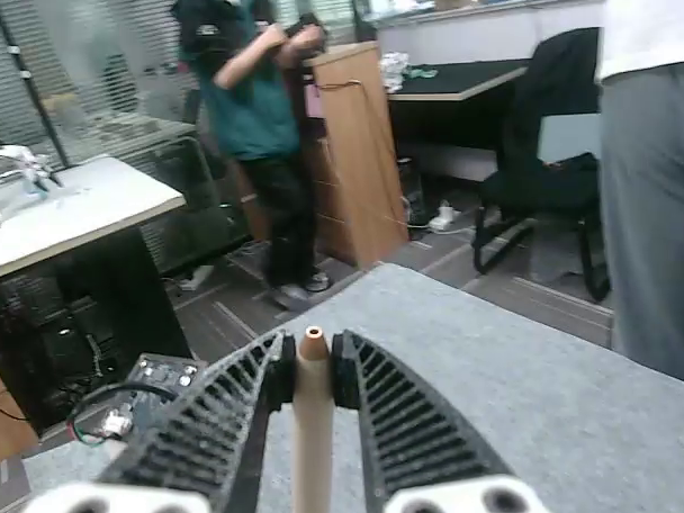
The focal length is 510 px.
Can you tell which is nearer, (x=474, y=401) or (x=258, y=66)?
(x=474, y=401)

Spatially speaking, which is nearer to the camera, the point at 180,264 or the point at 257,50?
the point at 257,50

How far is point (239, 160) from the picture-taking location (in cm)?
167.1

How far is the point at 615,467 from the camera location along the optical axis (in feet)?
1.385

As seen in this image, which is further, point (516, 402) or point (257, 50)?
point (257, 50)

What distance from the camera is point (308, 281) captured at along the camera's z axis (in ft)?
6.351

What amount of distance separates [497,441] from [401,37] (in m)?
2.253

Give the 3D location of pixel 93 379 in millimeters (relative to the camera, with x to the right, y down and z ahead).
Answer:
(-827, 412, 1716)

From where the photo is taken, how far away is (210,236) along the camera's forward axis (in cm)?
244.9

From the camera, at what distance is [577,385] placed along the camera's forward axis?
0.502 m

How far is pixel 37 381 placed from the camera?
5.216 ft

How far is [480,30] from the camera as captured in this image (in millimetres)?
2053

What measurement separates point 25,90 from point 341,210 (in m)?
1.269

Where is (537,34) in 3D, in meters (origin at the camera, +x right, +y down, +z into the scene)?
(0.722, -0.821, 1.876)

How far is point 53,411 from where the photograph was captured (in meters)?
1.614

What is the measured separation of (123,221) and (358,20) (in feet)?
5.660

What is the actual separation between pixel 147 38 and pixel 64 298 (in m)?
1.106
